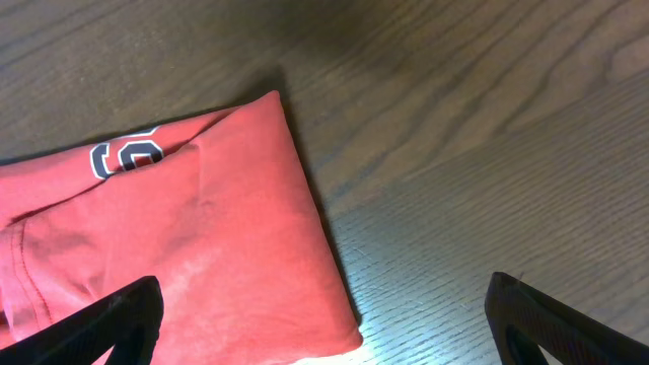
**Question:** Work out how far the fabric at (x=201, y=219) is from the camera's viewpoint. [cm]
**Answer:** 19.8 cm

**Question:** Looking at the image, how far left or right of the fingertips is the fabric in cm?
**Answer:** left by 7.3 cm

